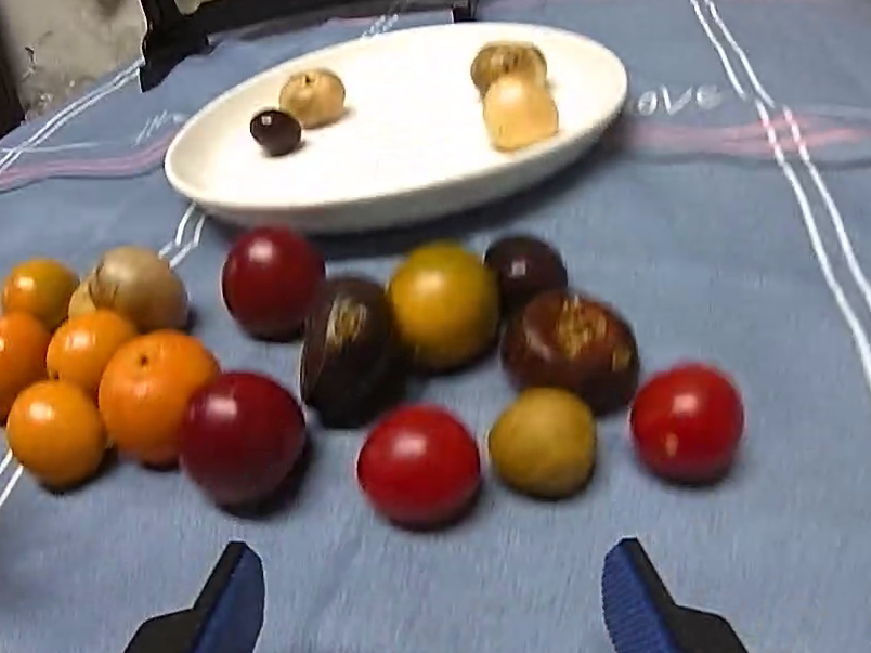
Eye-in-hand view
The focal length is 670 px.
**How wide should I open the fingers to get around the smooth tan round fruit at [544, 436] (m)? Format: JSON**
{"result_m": 0.028}

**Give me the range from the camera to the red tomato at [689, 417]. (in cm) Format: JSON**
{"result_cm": 15.9}

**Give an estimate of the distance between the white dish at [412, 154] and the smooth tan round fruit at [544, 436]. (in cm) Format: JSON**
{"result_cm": 22.0}

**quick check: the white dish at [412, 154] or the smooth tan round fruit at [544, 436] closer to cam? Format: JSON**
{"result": "smooth tan round fruit"}

